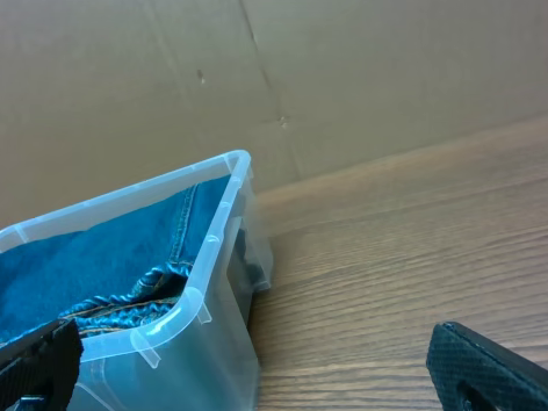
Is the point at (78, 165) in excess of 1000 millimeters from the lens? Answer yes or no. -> no
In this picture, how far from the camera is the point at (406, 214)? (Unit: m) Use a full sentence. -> The point at (406, 214) has a depth from the camera of 0.451 meters.
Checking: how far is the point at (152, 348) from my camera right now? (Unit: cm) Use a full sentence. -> From the viewpoint of this photo, the point at (152, 348) is 20.2 centimeters away.
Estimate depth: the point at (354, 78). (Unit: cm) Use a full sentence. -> The camera is separated from the point at (354, 78) by 57.1 centimeters.
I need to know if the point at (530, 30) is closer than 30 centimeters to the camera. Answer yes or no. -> no
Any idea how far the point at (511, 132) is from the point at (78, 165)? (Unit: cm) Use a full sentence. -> The vector from the point at (511, 132) to the point at (78, 165) has a length of 72.1 centimeters.
